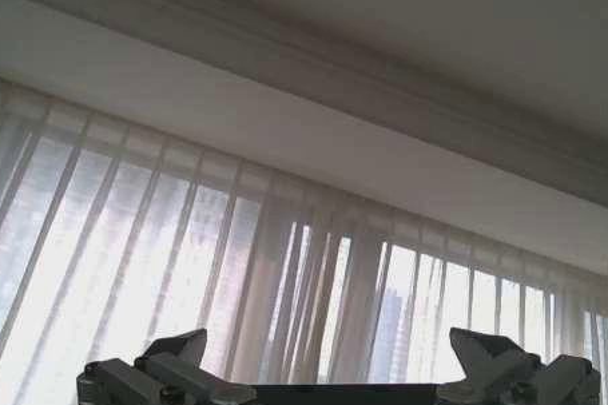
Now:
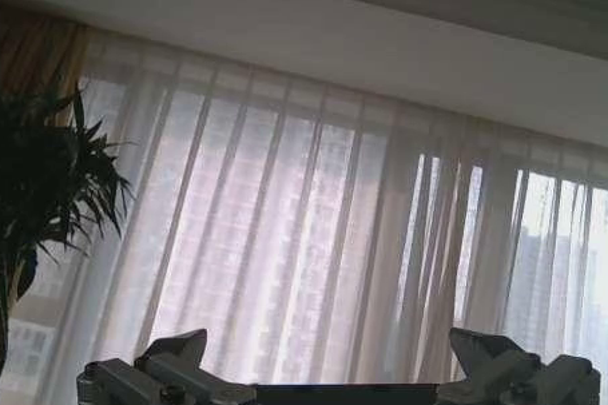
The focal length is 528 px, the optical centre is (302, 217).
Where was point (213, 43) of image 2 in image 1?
[86, 94]
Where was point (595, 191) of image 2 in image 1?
[448, 264]
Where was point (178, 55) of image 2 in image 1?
[47, 101]
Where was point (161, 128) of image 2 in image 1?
[20, 174]
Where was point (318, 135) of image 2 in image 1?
[192, 195]
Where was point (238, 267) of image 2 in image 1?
[95, 331]
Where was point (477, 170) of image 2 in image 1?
[346, 239]
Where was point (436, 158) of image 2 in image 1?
[307, 226]
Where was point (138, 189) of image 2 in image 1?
out of view
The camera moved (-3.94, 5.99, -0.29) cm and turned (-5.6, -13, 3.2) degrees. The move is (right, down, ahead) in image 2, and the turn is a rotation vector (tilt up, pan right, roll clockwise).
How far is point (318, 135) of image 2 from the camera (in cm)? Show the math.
In image 1: (192, 195)
Lens distortion: small
With the camera's turn undone = (192, 195) rotated by (5.6, 13, -3.2) degrees = (311, 147)
Disparity in y = 147 - 135 = 12 px
Pixels from centre = 147 - 217 = -70 px
Depth = (focal length × move down - pixels from centre × move ahead) / disparity = (528 × 5.99 - (-70) × (-0.29)) / 12 = (3162.72 - 20.3) / 12 = 3142.42 / 12 = 261.9 cm
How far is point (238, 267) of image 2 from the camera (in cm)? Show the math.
In image 1: (95, 331)
Lens distortion: small
With the camera's turn undone = (95, 331) rotated by (5.6, 13, -3.2) degrees = (231, 280)
Disparity in y = 280 - 267 = 13 px
Pixels from centre = 280 - 217 = 63 px
Depth = (focal length × move down - pixels from centre × move ahead) / disparity = (528 × 5.99 - 63 × (-0.29)) / 13 = (3162.72 - (-18.27)) / 13 = 3180.99 / 13 = 244.7 cm
